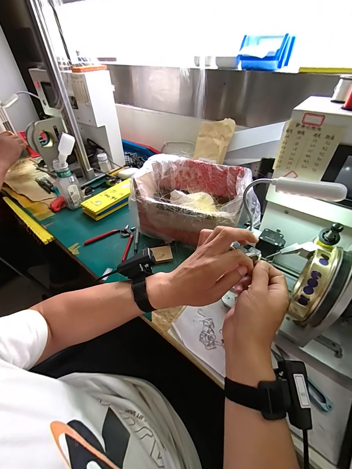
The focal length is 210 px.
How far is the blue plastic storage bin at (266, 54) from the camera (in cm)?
62.2
